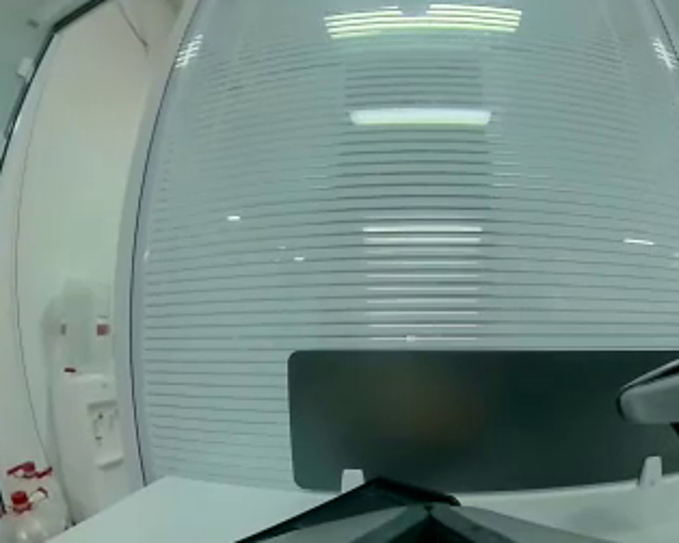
- So is the spot at column 351, row 176 further from the camera than 40 centimeters, would you say?
- Yep
- Tell me whether the spot at column 208, row 319 is closer to the camera than the spot at column 552, row 440.
- Nope
- How far away from the viewer does the dark partition panel @ column 481, row 418 sit? Round it.
- 43 centimeters
- Please report how much more distance separates the camera from the spot at column 204, row 96 than from the spot at column 174, row 422. Round it.
- 14 centimeters
- I'm wondering how far the spot at column 174, row 422 is from the dark partition panel @ column 481, row 418. Round it.
- 58 centimeters
- Estimate, in the real 3D scene, the distance from the spot at column 204, row 96 to the spot at column 377, row 271. Round it.
- 58 centimeters
- How much distance separates the camera from the spot at column 377, row 271? Round it.
- 56 centimeters
- How much distance separates the camera from the spot at column 617, row 464? Round it.
- 35 centimeters
